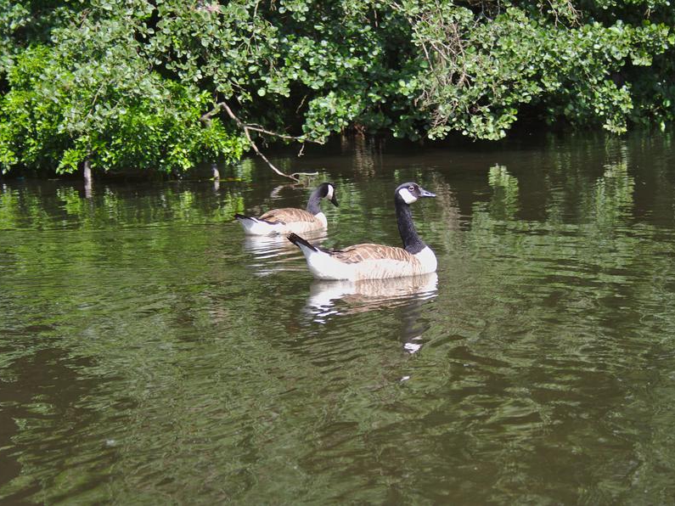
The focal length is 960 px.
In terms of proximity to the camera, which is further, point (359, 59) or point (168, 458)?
point (359, 59)

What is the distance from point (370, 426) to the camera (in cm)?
720

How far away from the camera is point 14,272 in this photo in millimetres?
13427

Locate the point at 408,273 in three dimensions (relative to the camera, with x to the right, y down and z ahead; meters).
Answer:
(0.92, 0.27, 12.31)

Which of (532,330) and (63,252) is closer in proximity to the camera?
(532,330)

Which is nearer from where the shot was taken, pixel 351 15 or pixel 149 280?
pixel 149 280

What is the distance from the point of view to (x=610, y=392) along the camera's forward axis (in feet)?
25.3

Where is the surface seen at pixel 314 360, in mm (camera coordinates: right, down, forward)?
(-210, 983, 8770)

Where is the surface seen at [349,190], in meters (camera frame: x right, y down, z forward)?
(0.28, -1.49, 22.84)

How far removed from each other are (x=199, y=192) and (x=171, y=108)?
2.15 meters

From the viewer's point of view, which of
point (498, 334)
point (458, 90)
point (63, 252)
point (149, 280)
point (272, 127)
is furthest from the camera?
point (272, 127)

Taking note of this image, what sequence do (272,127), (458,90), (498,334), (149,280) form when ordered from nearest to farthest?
(498,334) < (149,280) < (458,90) < (272,127)

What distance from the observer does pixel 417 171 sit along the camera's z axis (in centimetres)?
2619

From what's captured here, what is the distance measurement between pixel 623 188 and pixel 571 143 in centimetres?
1148

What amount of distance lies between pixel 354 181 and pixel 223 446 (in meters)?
18.1

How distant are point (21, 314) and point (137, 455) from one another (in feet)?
15.7

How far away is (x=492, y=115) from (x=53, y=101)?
11599 mm

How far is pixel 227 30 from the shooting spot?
23861 mm

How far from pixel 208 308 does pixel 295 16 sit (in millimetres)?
14576

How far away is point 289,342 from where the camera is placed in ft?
30.9

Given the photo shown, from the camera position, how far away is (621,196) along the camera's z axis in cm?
1880

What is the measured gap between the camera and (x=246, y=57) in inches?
961

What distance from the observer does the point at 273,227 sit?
16.2m
